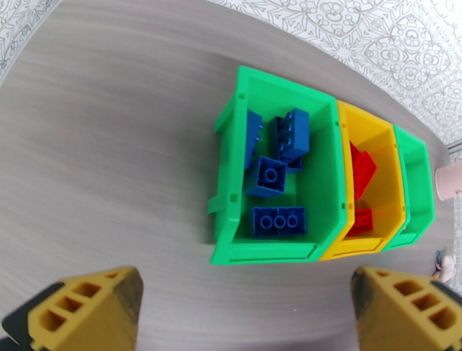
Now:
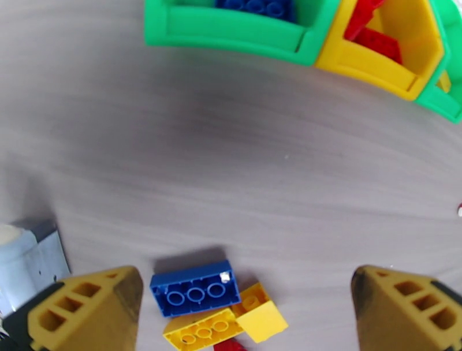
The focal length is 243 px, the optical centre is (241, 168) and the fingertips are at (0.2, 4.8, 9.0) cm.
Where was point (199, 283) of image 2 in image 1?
out of view
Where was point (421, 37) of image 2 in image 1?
[389, 208]
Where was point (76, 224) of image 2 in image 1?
out of view
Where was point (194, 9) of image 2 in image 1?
[248, 245]
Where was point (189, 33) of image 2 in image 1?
[243, 259]
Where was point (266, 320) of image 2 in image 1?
out of view
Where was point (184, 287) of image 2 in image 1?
out of view
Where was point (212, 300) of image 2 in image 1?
out of view
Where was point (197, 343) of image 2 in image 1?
out of view
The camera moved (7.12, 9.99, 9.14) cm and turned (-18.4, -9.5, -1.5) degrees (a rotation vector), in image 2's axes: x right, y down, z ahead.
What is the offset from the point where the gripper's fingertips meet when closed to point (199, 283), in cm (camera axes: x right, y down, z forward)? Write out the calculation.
In image 1: out of view, so can't triangulate
Depth by eye ≈ 16.1 cm
Right of the camera ≈ -3.1 cm
Down from the camera ≈ 8.5 cm
Offset = (right, down, depth) - fingertips = (-3.1, 8.5, 16.1) - (0.2, 4.8, 9.0) = (-3.3, 3.7, 7.1) cm
If I closed now, would that point be between the fingertips? no
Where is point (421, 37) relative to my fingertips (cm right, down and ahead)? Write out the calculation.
In image 1: (389, 208)
Lens distortion: too large to triangulate
Depth by eye ≈ 15.0 cm
Right of the camera ≈ 17.4 cm
Down from the camera ≈ -12.6 cm
Offset = (right, down, depth) - fingertips = (17.4, -12.6, 15.0) - (0.2, 4.8, 9.0) = (17.2, -17.4, 6.0) cm
If I closed now, would that point be between the fingertips? no
